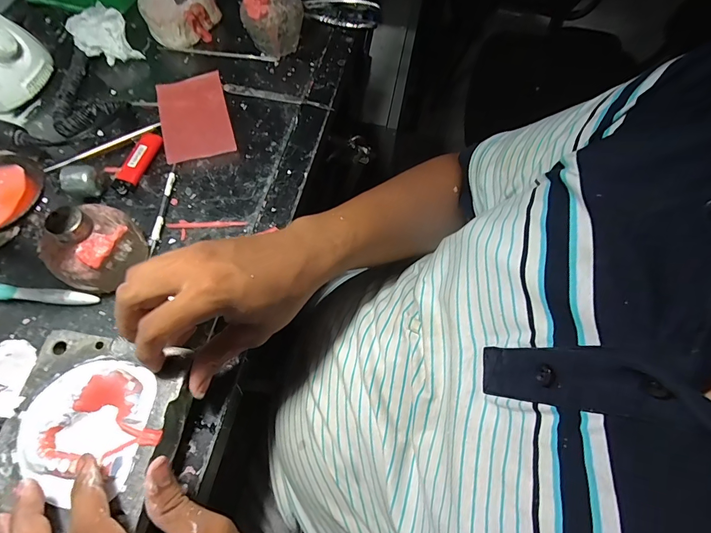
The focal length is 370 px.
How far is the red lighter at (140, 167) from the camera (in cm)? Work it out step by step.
Endpoints: (156, 133), (118, 192)
True size ≈ 7.7 cm
Size in pixels = sqrt((156 - 118)^2 + (192 - 133)^2) = 70 px
Distance from the camera = focal length * true size / size in pixels = 370 * 7.7 / 70 = 40.7 cm
